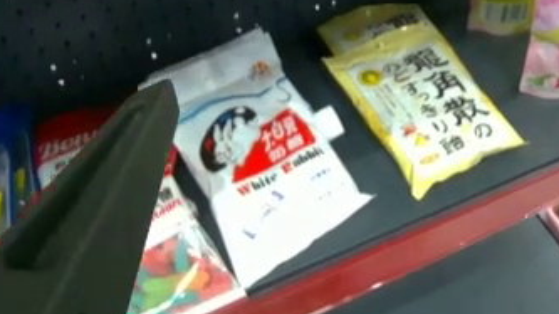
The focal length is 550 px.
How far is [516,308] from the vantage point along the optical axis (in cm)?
82.8

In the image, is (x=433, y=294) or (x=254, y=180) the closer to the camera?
(x=254, y=180)

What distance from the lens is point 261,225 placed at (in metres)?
0.480

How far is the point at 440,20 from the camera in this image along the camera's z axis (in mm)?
656

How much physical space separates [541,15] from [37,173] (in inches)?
20.05

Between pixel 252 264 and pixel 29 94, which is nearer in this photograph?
pixel 252 264

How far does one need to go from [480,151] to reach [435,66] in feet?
0.370

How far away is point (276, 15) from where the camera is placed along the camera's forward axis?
63.2 centimetres

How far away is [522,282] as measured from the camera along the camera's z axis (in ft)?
2.783

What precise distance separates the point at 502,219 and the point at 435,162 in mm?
96

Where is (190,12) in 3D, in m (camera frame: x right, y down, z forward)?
(-0.093, -0.153, 0.590)

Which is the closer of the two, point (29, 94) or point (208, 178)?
point (208, 178)

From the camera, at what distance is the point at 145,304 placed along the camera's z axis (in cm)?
45.5

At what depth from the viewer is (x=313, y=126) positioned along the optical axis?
1.719 feet

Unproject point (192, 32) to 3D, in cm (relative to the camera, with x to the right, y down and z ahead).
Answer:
(-9.4, -13.6, 61.1)

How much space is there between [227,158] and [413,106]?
19.1 cm

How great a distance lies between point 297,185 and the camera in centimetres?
49.2
